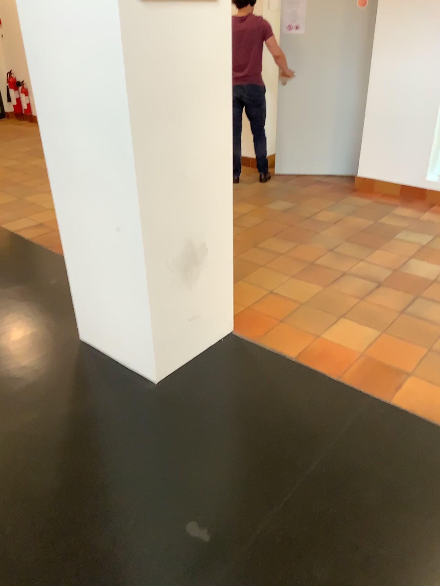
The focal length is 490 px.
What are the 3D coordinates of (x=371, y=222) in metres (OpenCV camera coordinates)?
(1.27, -0.54, 4.06)

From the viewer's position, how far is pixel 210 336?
8.49ft

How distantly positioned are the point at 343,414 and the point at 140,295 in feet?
3.40

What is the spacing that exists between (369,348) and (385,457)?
0.73 meters

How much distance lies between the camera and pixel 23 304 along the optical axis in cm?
298

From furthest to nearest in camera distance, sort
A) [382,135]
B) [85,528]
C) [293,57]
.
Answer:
1. [293,57]
2. [382,135]
3. [85,528]

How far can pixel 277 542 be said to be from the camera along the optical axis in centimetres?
161

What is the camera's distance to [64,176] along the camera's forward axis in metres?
2.12

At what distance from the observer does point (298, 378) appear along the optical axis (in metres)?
2.35

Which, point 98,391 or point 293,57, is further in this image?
point 293,57

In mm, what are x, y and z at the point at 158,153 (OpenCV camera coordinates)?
(-239, -524, 1909)

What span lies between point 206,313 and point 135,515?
106cm

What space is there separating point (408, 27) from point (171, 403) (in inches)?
146

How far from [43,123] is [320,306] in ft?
5.85

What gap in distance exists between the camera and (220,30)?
76.2 inches

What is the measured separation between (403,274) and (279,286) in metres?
0.84

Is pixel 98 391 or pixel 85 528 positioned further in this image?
pixel 98 391

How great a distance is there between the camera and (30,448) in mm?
1981

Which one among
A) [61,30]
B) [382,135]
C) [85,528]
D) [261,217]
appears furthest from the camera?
[382,135]

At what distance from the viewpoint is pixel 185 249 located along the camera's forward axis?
2215 millimetres

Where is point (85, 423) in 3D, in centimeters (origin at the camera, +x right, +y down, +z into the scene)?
(-58, 59, 210)

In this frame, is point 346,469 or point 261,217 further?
point 261,217

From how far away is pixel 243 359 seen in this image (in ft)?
8.15
